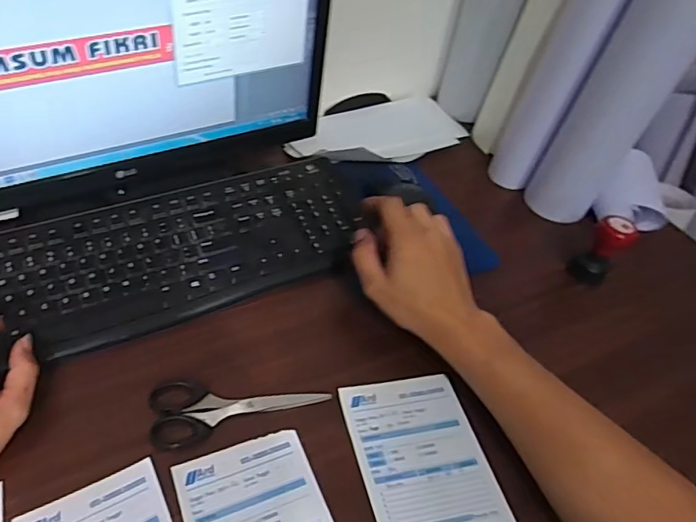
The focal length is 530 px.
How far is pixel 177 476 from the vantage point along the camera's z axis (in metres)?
0.403

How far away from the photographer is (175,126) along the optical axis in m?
0.497

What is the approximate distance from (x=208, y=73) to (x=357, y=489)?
38.4 cm

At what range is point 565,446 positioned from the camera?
0.434m

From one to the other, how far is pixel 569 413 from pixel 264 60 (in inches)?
15.65

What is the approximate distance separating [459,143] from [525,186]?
0.107 m

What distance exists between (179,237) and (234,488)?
248 millimetres

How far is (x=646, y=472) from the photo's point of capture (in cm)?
41.2

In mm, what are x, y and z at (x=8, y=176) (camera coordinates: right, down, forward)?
(-311, -77, 431)

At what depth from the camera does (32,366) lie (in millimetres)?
391

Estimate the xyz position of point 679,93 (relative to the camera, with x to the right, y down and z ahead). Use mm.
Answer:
(456, -240, 831)

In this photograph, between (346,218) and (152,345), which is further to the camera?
(346,218)

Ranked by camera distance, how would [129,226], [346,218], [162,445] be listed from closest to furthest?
[162,445] → [129,226] → [346,218]

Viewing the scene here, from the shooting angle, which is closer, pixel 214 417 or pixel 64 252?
pixel 214 417

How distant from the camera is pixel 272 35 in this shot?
48.3cm

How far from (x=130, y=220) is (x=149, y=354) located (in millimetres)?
153

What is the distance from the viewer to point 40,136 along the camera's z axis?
1.437 feet

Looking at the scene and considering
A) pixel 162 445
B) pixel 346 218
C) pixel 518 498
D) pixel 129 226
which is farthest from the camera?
pixel 346 218

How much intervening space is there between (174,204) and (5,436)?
27.6 centimetres

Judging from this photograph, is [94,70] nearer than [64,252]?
Yes

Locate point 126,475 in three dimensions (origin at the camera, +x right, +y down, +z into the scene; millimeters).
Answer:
(-175, 167, 396)

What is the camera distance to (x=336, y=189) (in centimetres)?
61.3

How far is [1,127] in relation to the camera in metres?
0.411
